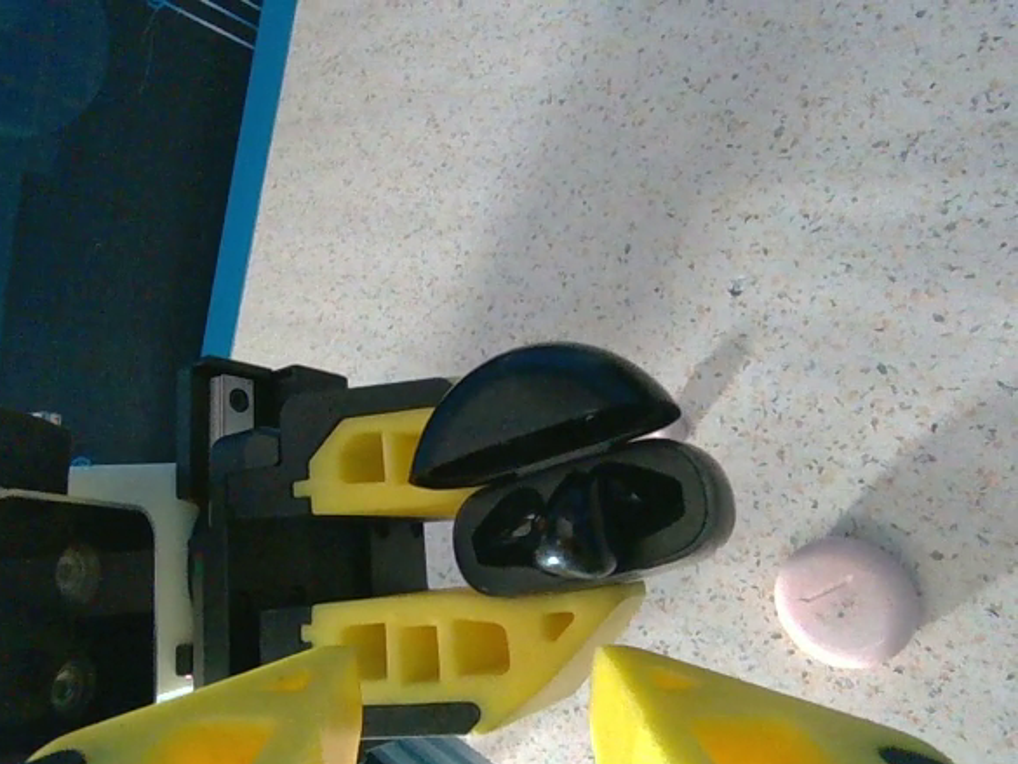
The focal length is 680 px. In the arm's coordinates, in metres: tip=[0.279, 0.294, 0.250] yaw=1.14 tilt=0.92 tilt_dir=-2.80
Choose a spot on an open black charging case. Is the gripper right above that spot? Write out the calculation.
Open black charging case: pixel (686, 496)
Spot straight below the gripper: (640, 636)
Gap right in the image ≈ 0.019 m
Gap up in the image ≈ 0.025 m
Image right, in the arm's axes = (cos(yaw), sin(yaw)) = (cos(1.14), sin(1.14)) = (0.418, 0.909)
Image up, in the arm's axes = (-sin(yaw), cos(yaw)) = (-0.909, 0.418)
Move = gap right * image right + gap up * image up = 0.019 * (0.418, 0.909) + 0.025 * (-0.909, 0.418) = (-0.015, 0.028) m
Goal = tip + move = (0.279, 0.294) + (-0.015, 0.028) = (0.264, 0.322) m
Length of the move = sqrt((-0.015)^2 + 0.028^2) = 0.032 m
Lined up (within 0.02 m)? 0.032 >= 0.02, so no
